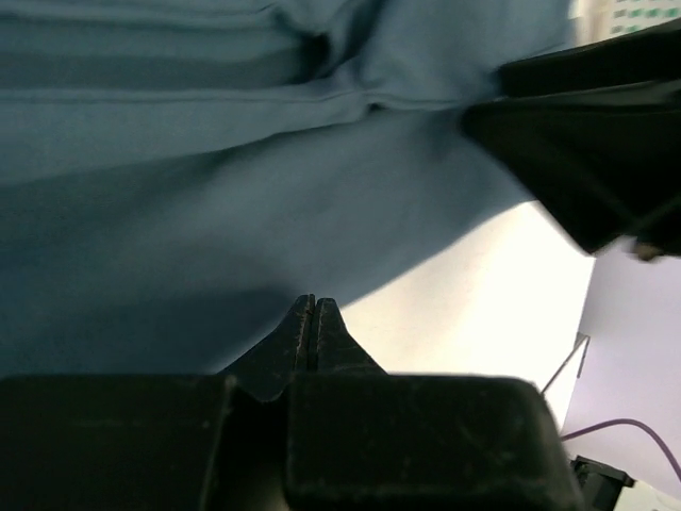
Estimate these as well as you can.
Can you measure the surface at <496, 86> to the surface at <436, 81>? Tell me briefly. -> Around 53 mm.
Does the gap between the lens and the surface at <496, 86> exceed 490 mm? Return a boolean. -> False
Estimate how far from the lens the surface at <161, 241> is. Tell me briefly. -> The surface at <161, 241> sits about 128 mm away.
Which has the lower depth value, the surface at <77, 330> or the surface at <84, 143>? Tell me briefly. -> Going with the surface at <84, 143>.
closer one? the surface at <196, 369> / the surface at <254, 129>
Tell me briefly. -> It's the surface at <254, 129>.
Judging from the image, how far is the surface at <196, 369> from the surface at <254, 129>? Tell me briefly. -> Looks like 86 mm.
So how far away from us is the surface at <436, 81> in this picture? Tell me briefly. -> Roughly 175 mm from the viewpoint.
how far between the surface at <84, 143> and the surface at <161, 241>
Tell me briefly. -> Close to 40 mm.
